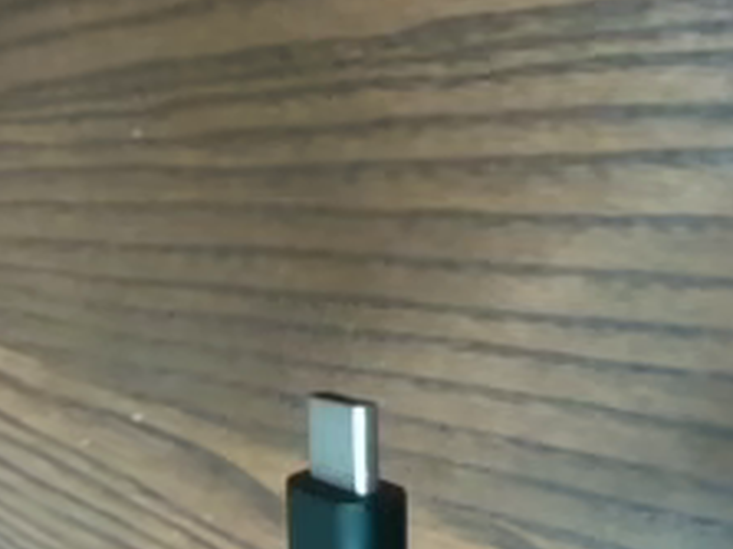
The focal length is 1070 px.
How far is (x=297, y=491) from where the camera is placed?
3.44 inches

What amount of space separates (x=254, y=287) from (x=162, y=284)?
0.024m

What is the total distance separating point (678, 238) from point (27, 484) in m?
0.168

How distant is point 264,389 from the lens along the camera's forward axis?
20.1 centimetres

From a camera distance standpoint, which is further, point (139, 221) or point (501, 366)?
point (139, 221)

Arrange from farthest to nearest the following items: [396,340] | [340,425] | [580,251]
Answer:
[396,340] → [580,251] → [340,425]

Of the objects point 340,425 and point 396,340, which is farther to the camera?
point 396,340

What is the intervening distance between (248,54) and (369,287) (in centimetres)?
4.7

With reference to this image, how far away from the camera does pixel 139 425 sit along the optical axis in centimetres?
22.3

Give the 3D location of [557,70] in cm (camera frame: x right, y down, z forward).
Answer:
(2.8, -2.9, 15.9)

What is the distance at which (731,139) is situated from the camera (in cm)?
14.5

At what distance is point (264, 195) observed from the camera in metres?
0.194

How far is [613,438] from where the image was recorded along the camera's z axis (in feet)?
0.526

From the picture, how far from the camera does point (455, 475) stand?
0.178 meters

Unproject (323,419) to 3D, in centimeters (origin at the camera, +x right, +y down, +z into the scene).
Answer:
(-0.3, 1.2, 8.6)

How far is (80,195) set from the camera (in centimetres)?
22.3

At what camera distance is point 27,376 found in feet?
0.796

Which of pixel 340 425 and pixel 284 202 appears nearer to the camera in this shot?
pixel 340 425

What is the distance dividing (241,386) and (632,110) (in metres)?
0.092

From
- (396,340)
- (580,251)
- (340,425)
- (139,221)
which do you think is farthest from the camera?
(139,221)

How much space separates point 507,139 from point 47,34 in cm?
10.8

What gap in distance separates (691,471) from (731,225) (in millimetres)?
36

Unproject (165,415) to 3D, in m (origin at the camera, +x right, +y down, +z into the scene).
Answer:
(-0.041, 0.029, 0.218)
